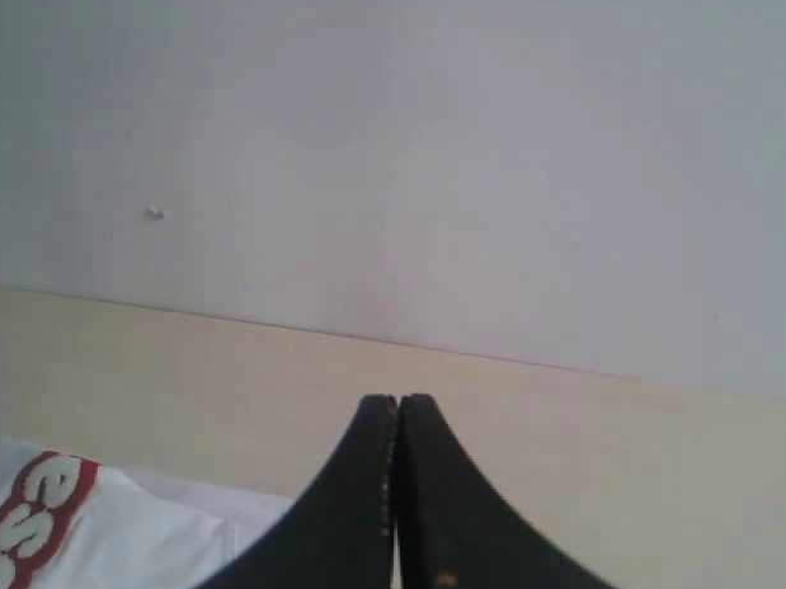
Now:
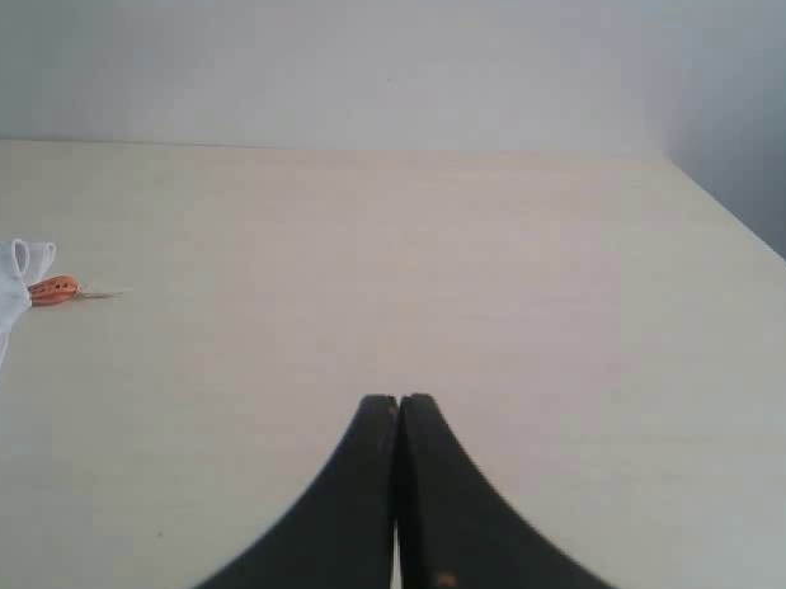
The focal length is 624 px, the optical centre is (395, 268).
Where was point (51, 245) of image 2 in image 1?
hidden
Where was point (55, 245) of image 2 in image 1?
hidden
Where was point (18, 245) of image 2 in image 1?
hidden
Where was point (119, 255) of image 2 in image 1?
hidden
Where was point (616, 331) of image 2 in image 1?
out of view
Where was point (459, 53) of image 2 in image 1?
out of view
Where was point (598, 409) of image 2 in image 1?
out of view
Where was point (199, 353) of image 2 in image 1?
out of view
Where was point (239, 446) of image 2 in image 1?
out of view
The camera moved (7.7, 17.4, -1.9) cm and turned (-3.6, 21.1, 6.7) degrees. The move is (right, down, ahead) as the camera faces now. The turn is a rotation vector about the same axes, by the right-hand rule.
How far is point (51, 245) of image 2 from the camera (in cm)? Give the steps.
Same point in image 1: hidden, so can't triangulate
Estimated depth ≈ 46.2 cm
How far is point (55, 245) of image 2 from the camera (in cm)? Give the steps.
Same point in image 1: hidden, so can't triangulate
Estimated depth ≈ 46.7 cm
